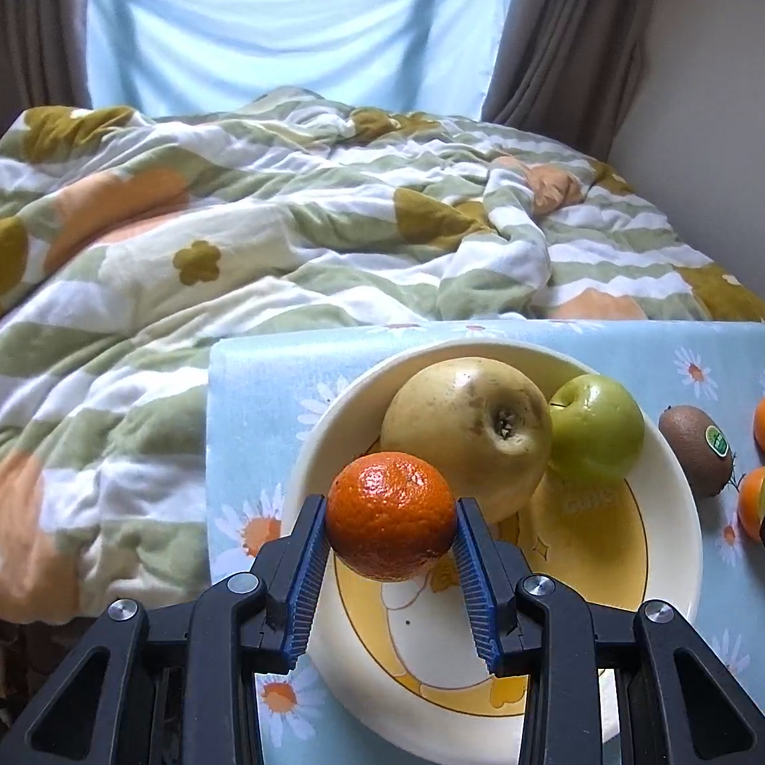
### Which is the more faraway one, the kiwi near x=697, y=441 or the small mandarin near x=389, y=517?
kiwi

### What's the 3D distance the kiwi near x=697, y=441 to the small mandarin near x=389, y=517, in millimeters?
207

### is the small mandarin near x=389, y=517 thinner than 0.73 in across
No

